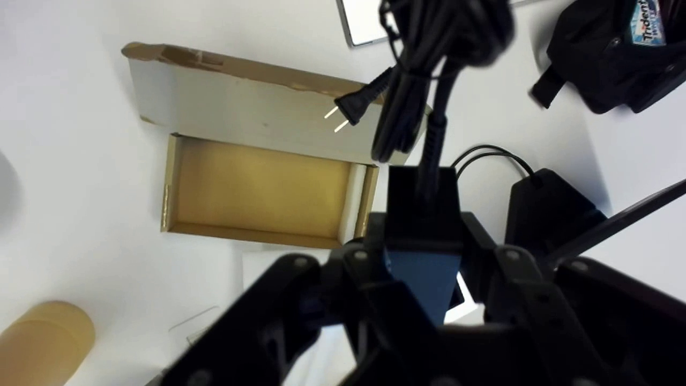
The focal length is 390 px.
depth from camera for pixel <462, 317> 62.1 centimetres from the camera.
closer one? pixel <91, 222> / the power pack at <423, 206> That's the power pack at <423, 206>.
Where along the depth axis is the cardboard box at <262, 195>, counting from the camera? Looks like 52.8 centimetres.
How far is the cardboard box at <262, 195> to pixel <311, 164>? Best guess: 7.7 centimetres.
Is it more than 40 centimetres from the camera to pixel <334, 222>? Yes.
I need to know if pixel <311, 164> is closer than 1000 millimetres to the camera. Yes.
